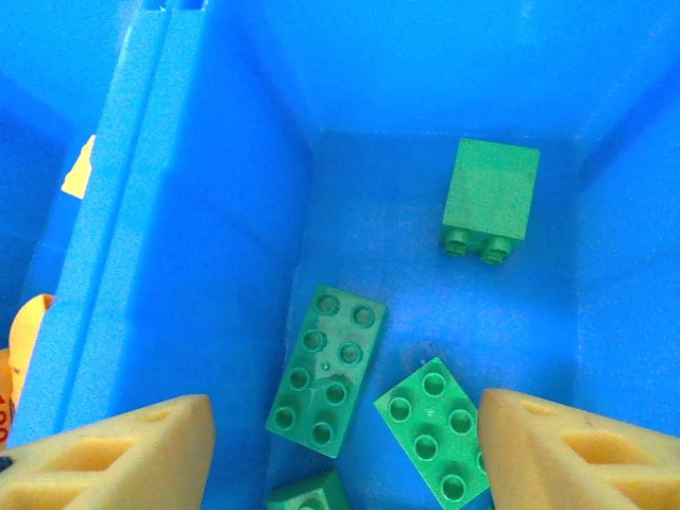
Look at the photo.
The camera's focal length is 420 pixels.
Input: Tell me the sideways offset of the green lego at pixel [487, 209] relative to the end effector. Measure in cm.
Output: right: 5.6 centimeters
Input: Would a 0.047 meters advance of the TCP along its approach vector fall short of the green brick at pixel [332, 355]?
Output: yes
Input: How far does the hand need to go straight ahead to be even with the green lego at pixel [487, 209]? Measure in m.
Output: approximately 0.084 meters
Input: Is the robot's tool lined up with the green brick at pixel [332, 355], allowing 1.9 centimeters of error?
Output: no
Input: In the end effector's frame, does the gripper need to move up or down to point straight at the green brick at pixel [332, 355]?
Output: down
